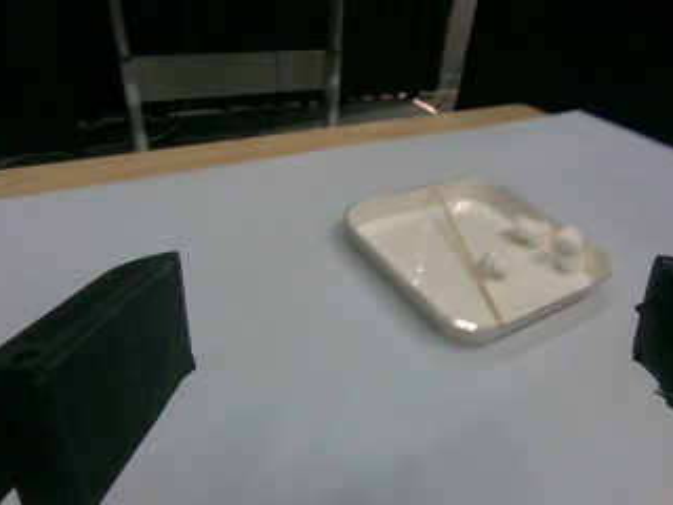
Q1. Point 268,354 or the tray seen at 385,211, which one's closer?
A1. Point 268,354.

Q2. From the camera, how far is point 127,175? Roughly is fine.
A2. 0.43 metres, roughly.

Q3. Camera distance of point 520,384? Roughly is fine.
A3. Looks like 0.24 metres.

